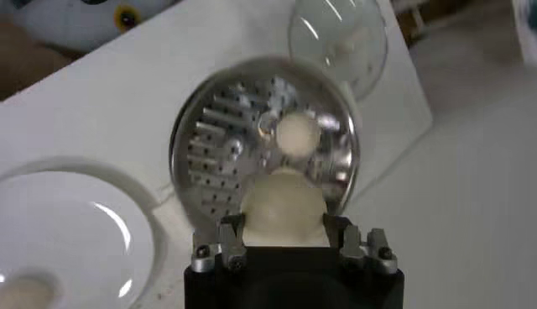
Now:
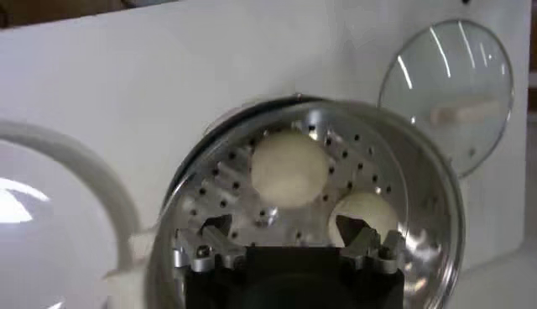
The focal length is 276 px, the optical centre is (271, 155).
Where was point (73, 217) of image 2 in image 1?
[106, 208]
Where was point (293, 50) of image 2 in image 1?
[214, 37]
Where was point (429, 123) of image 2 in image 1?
[332, 57]
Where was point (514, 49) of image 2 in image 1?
out of view
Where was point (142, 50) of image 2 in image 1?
[108, 74]
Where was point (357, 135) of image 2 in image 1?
[272, 79]
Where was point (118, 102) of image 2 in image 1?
[106, 116]
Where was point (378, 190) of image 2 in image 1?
[300, 109]
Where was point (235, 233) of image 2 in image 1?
[219, 165]
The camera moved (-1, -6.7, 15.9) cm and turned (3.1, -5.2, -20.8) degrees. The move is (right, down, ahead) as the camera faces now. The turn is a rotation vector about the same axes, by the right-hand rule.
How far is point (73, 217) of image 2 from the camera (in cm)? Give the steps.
In image 1: (106, 208)
Lens distortion: small
Without the rotation = (106, 208) rotated by (-3.1, 5.2, 20.8) degrees = (127, 165)
Parallax in x = 127 - 73 = 54 px
Pixels from centre = 127 - 271 = -144 px
Depth = (focal length * move right - pixels from centre * move ahead) / parallax = (276 * (-1) - (-144) * 15.9) / 54 = (-276 - (-2289.6)) / 54 = 2013.6 / 54 = 37.3 cm
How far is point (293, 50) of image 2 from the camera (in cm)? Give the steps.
In image 1: (214, 37)
Lens distortion: small
Without the rotation = (214, 37) rotated by (-3.1, 5.2, 20.8) degrees = (282, 47)
Parallax in x = 282 - 293 = -11 px
Pixels from centre = 282 - 271 = 11 px
Depth = (focal length * move right - pixels from centre * move ahead) / parallax = (276 * (-1) - 11 * 15.9) / (-11) = (-276 - 174.9) / (-11) = -450.9 / (-11) = 41.0 cm
